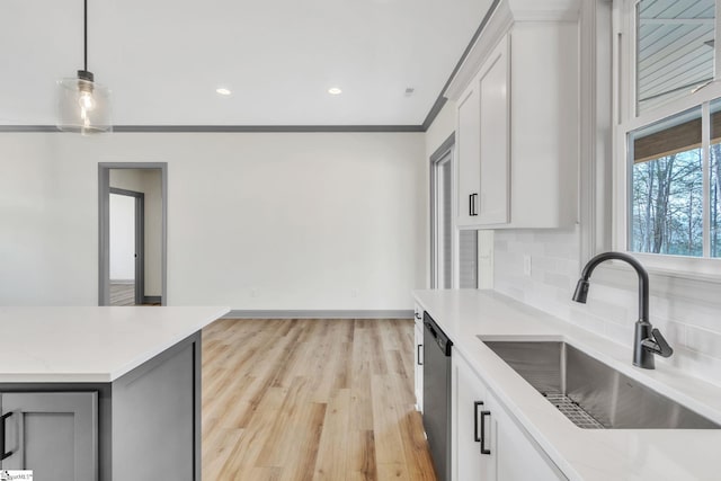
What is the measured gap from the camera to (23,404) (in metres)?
1.01

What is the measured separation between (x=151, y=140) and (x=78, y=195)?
1.33 metres

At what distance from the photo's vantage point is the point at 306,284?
5188 mm

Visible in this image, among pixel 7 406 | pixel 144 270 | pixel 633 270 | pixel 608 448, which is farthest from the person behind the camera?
pixel 144 270

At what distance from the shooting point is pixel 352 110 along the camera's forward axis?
4.48 metres

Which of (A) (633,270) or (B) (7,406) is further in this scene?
(A) (633,270)

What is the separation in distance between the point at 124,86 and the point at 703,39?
4536mm

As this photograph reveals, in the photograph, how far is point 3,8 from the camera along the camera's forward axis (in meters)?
2.52

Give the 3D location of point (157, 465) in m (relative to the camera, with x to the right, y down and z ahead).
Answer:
(-0.74, 0.82, 1.30)

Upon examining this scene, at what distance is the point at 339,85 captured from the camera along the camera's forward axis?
3.71 meters

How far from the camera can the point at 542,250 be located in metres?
1.94

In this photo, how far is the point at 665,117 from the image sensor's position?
1.25 metres

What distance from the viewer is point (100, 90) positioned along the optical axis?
78.1 inches

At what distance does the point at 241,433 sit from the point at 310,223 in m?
3.24

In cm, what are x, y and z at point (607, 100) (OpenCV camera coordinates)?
(102, -58, 148)

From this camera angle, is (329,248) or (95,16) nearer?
(95,16)

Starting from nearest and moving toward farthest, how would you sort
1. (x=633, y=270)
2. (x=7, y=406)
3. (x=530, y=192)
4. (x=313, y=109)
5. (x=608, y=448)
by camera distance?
1. (x=608, y=448)
2. (x=7, y=406)
3. (x=633, y=270)
4. (x=530, y=192)
5. (x=313, y=109)

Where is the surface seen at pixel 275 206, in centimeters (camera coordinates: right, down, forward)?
(-123, -49, 517)

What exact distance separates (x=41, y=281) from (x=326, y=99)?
4.92 meters

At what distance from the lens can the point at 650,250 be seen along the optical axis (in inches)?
52.1

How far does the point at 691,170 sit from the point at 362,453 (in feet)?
6.64

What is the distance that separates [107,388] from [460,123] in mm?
2252

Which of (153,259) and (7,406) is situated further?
(153,259)
